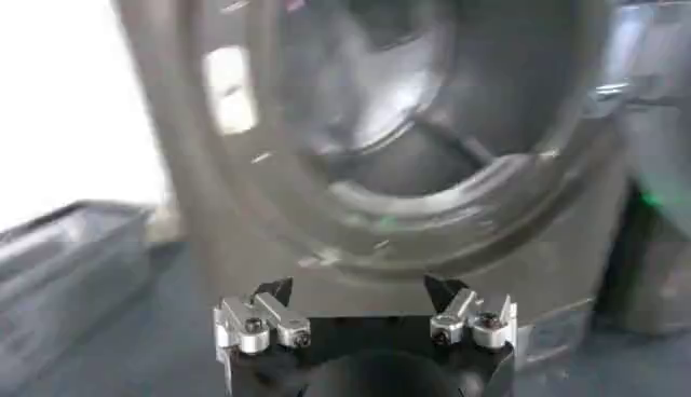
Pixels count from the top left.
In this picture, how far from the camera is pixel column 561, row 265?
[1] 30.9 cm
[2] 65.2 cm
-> 2
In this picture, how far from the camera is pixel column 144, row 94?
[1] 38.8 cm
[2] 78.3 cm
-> 1
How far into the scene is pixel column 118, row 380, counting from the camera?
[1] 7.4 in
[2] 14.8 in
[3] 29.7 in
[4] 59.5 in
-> 3
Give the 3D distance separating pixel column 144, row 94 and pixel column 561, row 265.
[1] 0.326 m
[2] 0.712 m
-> 2
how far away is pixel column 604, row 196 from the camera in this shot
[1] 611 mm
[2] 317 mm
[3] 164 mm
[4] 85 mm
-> 1
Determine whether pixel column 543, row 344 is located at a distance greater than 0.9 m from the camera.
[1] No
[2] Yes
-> 1
